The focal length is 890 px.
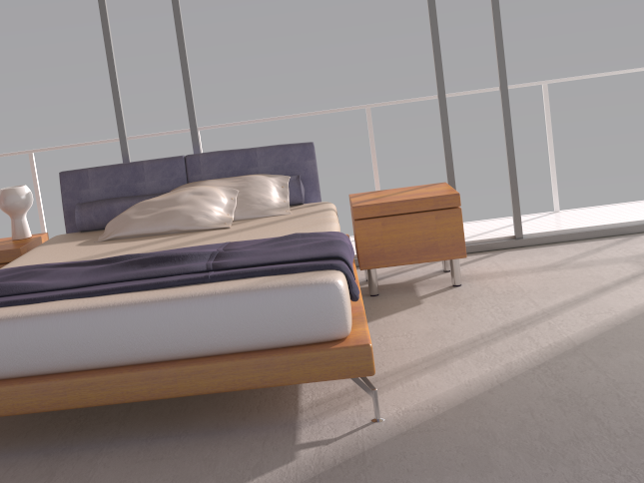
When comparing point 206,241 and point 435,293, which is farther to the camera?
point 435,293

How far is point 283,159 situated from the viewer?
5646 millimetres

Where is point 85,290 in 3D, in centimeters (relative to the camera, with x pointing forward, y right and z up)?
(365, -99, -21)

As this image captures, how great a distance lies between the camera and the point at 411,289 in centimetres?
541

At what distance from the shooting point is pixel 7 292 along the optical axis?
379 cm

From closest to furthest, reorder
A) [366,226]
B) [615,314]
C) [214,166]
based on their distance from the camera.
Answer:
[615,314] < [366,226] < [214,166]

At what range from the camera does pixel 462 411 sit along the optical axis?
3470 millimetres

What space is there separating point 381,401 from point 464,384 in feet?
1.18

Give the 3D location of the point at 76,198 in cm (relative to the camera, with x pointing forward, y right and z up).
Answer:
(567, -160, 28)

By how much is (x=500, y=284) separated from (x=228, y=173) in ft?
5.97

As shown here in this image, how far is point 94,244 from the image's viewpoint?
4975 millimetres

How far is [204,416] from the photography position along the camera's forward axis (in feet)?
12.2

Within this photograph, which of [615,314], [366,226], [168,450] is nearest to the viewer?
[168,450]

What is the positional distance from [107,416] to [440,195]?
7.75 feet

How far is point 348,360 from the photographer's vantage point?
3.42 meters

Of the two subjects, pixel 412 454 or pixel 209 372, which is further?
pixel 209 372

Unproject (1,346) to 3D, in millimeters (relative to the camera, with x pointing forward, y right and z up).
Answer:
(3446, -1266, -418)

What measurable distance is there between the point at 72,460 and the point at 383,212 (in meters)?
2.46

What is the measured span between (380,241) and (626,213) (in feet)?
7.47

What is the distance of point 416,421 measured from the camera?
3.42m

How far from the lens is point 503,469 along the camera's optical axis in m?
2.96

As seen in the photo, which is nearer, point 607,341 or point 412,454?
point 412,454

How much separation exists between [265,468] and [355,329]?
72cm
